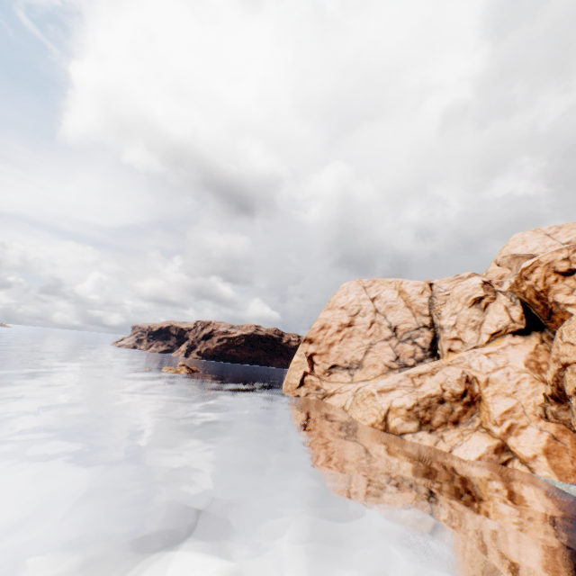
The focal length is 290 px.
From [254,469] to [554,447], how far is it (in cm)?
2754

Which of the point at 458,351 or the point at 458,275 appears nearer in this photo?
the point at 458,351

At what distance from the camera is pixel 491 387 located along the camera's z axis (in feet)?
107

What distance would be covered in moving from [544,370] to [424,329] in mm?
24222

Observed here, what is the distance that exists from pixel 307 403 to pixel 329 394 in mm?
6367

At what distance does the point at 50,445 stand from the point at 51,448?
0.57 m

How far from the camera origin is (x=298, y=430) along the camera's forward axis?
30.8 metres

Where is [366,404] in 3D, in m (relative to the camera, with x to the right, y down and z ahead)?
(10.51, 15.56, 38.44)

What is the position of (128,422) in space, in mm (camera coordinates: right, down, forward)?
(-15289, 12877, 27562)

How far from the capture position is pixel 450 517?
16.8m

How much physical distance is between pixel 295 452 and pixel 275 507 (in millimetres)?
8843

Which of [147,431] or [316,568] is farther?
[147,431]

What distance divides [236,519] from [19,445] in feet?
56.5

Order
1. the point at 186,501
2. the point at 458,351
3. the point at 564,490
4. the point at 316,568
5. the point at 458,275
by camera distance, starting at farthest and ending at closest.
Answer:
the point at 458,275, the point at 458,351, the point at 564,490, the point at 186,501, the point at 316,568

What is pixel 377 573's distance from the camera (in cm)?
1183

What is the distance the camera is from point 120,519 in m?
13.5

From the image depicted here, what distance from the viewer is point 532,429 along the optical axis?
1101 inches

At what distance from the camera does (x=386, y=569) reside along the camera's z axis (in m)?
12.1

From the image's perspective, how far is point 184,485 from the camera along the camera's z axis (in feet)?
56.2

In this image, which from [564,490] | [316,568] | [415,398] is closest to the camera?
[316,568]

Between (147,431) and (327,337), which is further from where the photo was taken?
(327,337)

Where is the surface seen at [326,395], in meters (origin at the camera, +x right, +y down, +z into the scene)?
(6.83, 19.20, 51.41)

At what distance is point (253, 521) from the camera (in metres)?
14.4
